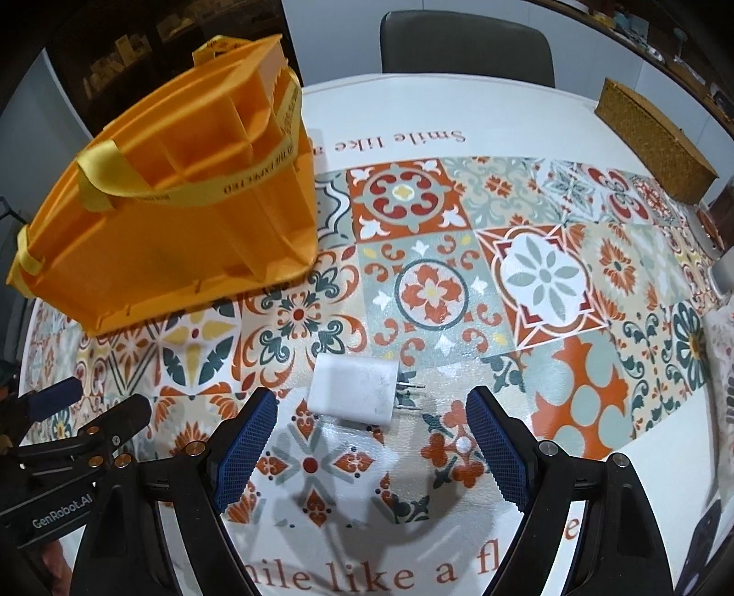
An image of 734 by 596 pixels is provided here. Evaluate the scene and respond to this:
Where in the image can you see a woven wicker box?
[652,138]

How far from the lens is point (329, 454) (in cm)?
15.3

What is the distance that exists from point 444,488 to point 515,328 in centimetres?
11.1

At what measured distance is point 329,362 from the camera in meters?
0.152

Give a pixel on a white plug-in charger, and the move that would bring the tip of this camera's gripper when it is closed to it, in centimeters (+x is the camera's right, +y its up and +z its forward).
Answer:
(353, 388), offset (-1.0, -0.1, 1.6)

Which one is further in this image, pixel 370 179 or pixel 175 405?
pixel 370 179

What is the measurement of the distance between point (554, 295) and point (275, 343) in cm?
20.4

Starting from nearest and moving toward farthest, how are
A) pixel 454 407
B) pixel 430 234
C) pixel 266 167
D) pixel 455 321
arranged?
1. pixel 266 167
2. pixel 454 407
3. pixel 455 321
4. pixel 430 234

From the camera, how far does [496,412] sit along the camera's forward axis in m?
0.091

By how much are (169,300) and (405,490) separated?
22.5 cm

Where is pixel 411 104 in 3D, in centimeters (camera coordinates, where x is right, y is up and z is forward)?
(5.6, 29.1, 30.6)

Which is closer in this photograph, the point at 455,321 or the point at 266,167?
the point at 266,167

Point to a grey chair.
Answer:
(464,46)

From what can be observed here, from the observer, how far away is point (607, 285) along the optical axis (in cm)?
17.7

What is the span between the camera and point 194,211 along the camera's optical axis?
12.4 centimetres

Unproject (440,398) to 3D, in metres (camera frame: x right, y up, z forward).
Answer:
(0.041, -0.049, 0.161)

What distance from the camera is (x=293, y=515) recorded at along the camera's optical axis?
138 millimetres

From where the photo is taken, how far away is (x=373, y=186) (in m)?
0.237

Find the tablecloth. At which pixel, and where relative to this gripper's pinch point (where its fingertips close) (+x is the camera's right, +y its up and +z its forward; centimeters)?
(528,275), offset (11.6, 6.7, 5.8)

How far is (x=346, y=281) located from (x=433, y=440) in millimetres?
121

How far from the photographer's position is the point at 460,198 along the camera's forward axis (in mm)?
222
